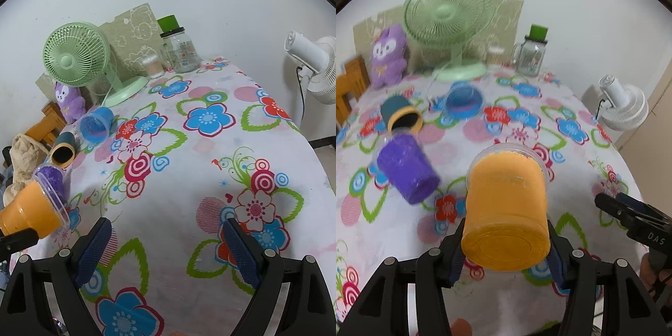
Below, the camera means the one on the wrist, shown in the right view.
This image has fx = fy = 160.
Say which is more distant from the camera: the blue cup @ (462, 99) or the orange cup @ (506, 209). blue cup
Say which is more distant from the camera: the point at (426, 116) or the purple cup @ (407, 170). point at (426, 116)
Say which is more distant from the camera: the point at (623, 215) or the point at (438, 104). point at (438, 104)
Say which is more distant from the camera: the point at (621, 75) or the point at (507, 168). point at (621, 75)
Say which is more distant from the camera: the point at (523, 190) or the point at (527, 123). point at (527, 123)
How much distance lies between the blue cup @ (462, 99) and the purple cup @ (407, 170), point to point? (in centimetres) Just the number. 21.9
